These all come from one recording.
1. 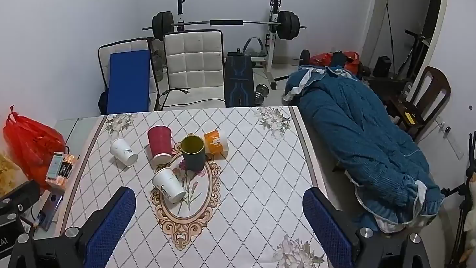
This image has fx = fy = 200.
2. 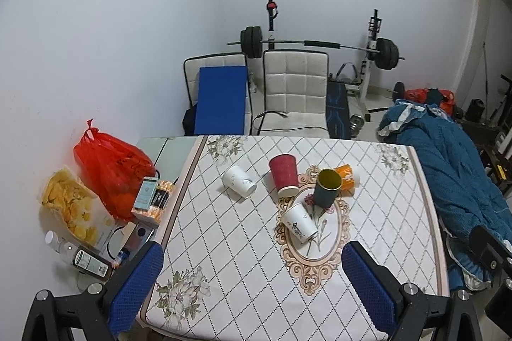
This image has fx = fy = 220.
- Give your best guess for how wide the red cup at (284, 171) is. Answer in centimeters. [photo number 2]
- roughly 7.2 cm
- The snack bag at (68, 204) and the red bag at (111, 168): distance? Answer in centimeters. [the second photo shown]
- 17.9 cm
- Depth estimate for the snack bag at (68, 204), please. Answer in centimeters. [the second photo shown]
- The camera is 43.2 cm from the snack bag at (68, 204).
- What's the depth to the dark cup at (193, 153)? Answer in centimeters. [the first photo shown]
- Maybe 61.5 cm.
